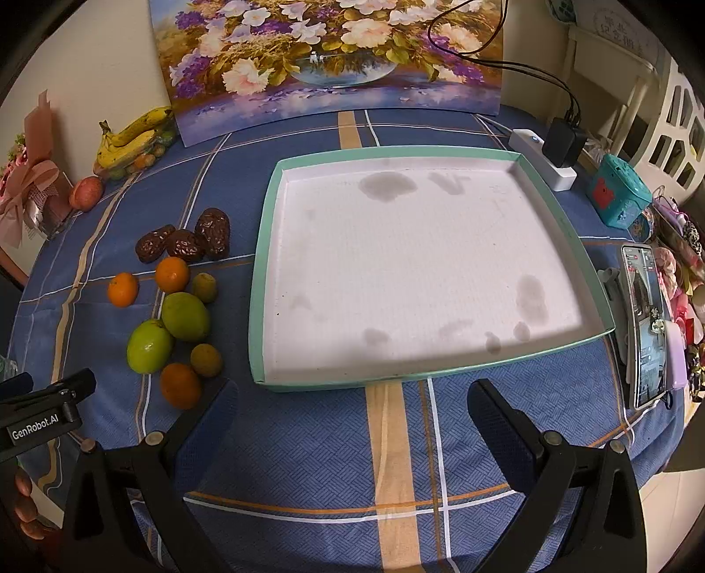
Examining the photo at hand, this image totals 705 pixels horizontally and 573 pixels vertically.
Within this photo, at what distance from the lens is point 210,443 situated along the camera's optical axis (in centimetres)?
7.3

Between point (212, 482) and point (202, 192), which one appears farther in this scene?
point (202, 192)

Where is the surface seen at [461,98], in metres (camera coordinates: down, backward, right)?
(-0.354, -0.342, 0.191)

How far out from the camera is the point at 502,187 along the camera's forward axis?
0.258m

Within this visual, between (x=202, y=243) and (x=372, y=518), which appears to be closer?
(x=372, y=518)

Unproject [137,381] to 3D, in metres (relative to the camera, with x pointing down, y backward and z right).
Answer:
(0.074, -0.185, -0.200)

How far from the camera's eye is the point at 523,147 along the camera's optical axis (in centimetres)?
28.9

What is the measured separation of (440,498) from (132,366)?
0.257 meters

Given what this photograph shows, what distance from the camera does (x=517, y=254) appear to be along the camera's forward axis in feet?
0.710

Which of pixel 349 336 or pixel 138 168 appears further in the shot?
pixel 138 168

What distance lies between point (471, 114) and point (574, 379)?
44.9 cm

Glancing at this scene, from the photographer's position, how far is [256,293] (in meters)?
0.189

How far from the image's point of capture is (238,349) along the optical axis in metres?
0.197

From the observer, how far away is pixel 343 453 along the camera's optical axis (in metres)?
0.159

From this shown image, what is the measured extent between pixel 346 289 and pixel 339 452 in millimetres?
121

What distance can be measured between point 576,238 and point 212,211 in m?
0.362

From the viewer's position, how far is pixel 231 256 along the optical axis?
0.240 m

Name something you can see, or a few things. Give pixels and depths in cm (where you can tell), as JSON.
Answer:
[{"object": "power strip", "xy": [544, 159], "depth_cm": 26.0}, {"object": "phone", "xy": [646, 326]}, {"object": "flower painting", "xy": [335, 62]}, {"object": "teal toy", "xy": [617, 190]}, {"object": "shallow green-rimmed white tray", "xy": [265, 247], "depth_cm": 21.2}]
